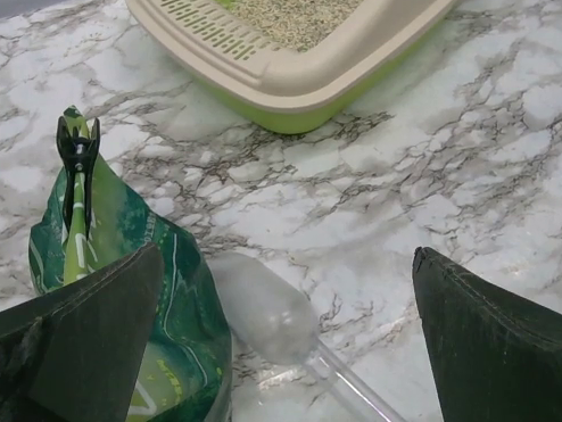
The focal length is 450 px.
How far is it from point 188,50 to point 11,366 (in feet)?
1.258

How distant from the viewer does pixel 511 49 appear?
50.2cm

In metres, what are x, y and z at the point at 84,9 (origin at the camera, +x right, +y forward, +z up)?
(-0.253, 0.580, 0.261)

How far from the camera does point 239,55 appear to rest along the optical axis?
1.308 ft

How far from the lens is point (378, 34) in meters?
0.393

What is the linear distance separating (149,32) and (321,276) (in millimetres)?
286

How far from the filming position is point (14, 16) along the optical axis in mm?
584

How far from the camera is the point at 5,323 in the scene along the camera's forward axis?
88mm

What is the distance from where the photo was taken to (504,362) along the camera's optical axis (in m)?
0.082

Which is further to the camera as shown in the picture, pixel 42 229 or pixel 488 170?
pixel 488 170

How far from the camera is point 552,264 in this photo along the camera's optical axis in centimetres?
38.7

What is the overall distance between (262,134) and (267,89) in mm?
91

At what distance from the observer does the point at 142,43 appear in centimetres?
54.5

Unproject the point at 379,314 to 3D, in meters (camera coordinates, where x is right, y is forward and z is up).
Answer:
(0.085, 0.381, -0.089)

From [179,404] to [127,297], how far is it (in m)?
0.117

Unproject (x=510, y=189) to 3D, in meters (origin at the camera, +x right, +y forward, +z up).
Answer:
(0.225, 0.423, 0.021)

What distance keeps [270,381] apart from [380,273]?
0.433 ft

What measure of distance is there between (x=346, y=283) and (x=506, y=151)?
0.219 meters

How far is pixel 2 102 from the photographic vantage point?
0.518 metres

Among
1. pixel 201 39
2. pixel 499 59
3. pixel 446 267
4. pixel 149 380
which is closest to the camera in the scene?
pixel 446 267

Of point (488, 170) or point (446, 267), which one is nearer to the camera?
point (446, 267)

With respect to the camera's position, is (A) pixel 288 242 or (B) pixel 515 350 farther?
(A) pixel 288 242

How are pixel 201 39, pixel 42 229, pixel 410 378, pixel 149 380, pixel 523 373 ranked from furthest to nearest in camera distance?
pixel 201 39
pixel 410 378
pixel 42 229
pixel 149 380
pixel 523 373
